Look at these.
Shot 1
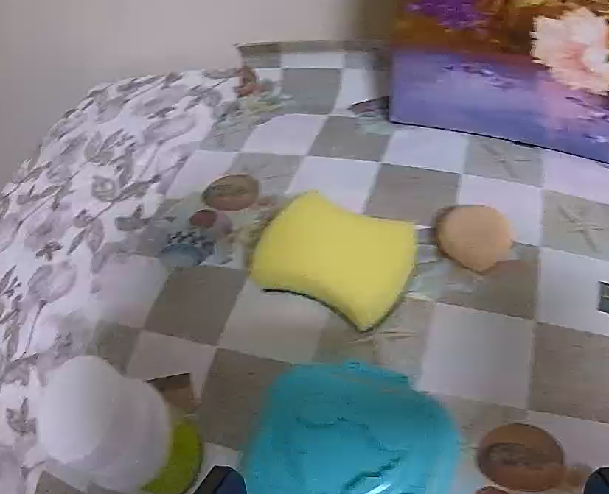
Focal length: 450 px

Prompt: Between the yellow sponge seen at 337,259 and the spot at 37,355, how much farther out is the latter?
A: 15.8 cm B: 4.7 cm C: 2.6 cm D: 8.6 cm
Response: B

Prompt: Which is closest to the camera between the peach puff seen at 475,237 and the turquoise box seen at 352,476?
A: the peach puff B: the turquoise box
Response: B

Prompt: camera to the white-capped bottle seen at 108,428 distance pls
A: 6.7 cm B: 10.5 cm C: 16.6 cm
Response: C

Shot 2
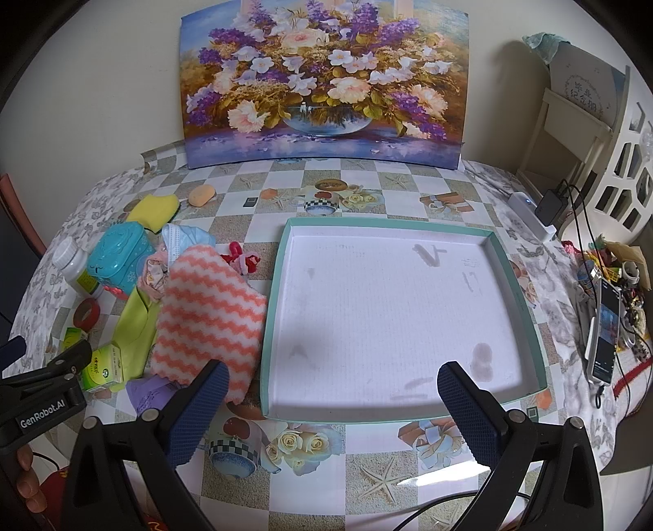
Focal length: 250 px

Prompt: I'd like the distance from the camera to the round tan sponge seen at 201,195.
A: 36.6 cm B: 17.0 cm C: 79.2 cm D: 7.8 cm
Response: A

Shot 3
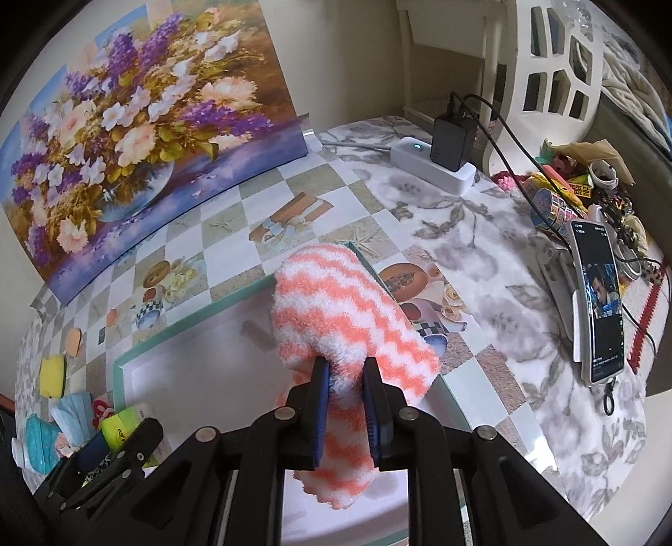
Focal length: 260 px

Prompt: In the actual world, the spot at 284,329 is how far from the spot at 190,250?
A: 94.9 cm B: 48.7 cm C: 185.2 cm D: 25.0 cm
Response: D

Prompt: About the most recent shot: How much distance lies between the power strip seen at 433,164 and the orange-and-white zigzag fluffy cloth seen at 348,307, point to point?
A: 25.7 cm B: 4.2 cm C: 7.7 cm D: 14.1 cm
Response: A

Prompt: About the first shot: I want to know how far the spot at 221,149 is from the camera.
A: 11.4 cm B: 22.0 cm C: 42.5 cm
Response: C

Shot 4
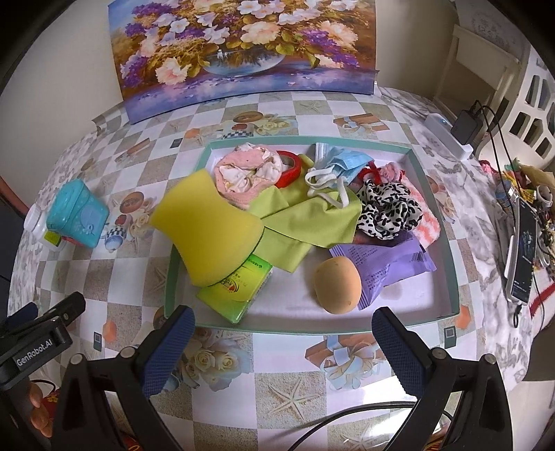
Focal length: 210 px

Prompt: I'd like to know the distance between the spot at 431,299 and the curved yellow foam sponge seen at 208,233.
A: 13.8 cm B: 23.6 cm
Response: B

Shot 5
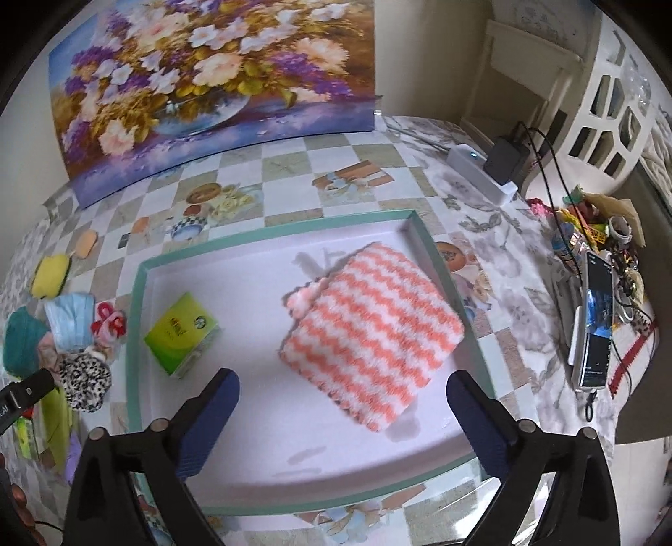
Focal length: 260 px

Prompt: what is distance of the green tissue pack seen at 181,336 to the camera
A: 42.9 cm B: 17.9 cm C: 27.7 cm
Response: B

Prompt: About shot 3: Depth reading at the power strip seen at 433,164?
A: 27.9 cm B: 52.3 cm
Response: A

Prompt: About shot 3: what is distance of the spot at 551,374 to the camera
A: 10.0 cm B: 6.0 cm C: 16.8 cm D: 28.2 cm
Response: C

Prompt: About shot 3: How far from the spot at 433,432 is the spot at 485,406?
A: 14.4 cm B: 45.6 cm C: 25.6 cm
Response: A

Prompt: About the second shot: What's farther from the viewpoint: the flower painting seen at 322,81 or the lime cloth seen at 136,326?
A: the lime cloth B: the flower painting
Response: B

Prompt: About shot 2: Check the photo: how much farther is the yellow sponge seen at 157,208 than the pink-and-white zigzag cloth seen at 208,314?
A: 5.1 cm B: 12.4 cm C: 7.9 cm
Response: B

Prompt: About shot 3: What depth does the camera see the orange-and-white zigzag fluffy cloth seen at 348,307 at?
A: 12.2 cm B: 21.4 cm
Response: A

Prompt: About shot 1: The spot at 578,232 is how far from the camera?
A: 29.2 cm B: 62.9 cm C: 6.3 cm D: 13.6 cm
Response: A

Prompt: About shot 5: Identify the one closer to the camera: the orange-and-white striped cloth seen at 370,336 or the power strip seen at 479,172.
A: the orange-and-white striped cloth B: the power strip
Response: A

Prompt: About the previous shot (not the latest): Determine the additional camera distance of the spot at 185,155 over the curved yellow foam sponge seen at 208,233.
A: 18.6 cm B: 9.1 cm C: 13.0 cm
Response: C

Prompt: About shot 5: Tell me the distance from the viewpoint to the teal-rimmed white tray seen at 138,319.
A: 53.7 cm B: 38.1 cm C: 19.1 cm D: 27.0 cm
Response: C

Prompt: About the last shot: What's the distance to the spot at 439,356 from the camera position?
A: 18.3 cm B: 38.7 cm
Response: A

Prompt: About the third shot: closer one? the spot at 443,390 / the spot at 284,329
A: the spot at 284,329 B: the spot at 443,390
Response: A

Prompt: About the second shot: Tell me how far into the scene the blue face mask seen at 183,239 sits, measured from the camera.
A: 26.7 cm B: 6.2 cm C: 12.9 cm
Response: A

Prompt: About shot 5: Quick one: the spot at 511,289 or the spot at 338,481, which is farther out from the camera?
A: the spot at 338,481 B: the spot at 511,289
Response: B

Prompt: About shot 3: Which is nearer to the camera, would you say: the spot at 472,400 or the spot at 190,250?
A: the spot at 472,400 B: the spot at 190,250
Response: A

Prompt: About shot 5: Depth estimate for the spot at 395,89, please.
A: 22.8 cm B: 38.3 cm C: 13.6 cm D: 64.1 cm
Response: B

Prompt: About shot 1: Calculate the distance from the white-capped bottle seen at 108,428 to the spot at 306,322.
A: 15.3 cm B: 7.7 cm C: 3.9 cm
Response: A

